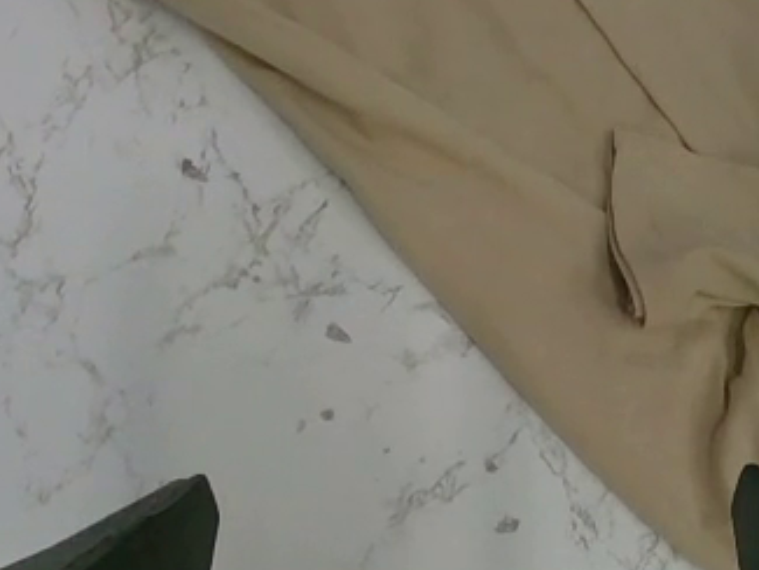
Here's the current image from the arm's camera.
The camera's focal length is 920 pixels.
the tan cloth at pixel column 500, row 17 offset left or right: 0.5 inches right
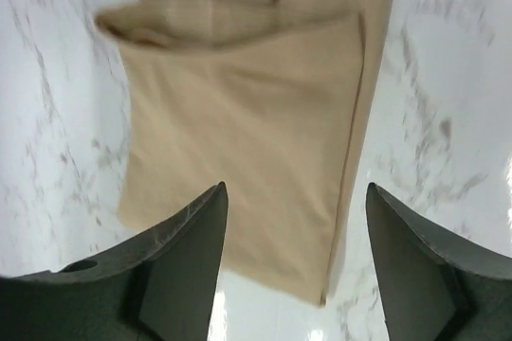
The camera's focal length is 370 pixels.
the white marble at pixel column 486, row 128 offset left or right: 4.8 inches right
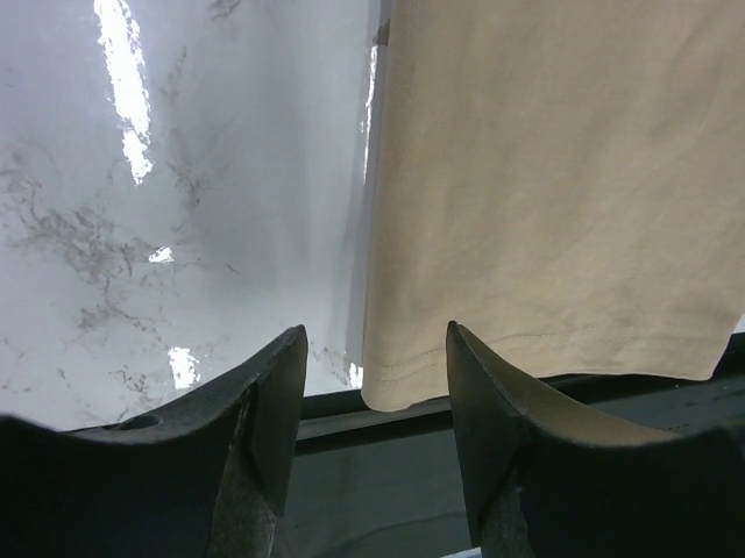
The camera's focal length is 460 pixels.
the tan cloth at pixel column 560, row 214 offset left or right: 3.0 inches right
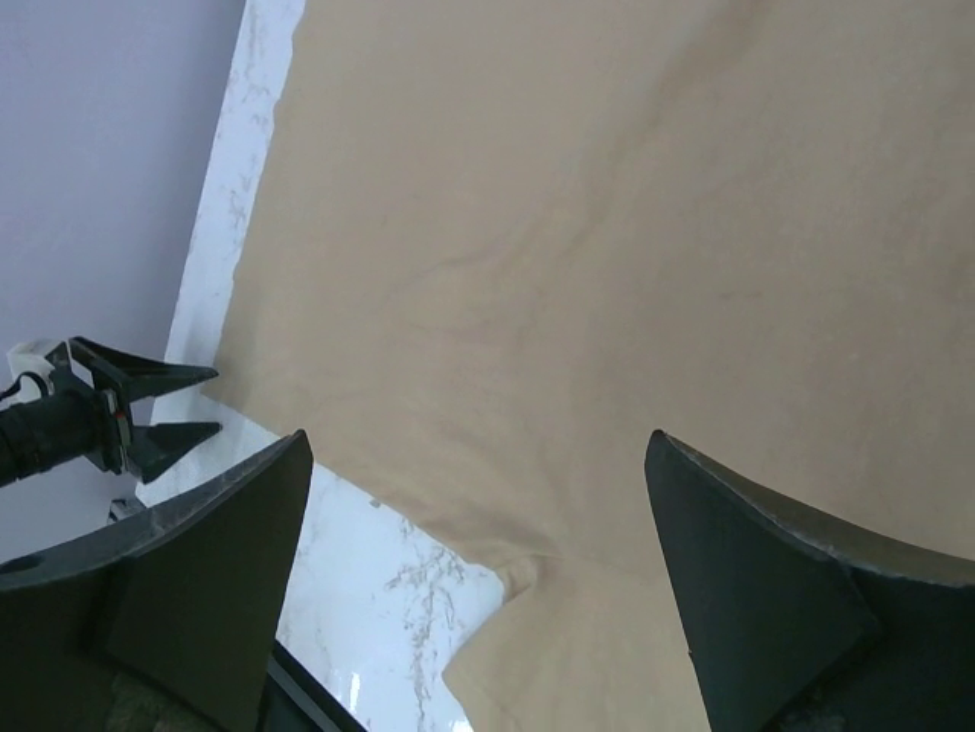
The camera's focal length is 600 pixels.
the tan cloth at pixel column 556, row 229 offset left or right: 1.7 inches right
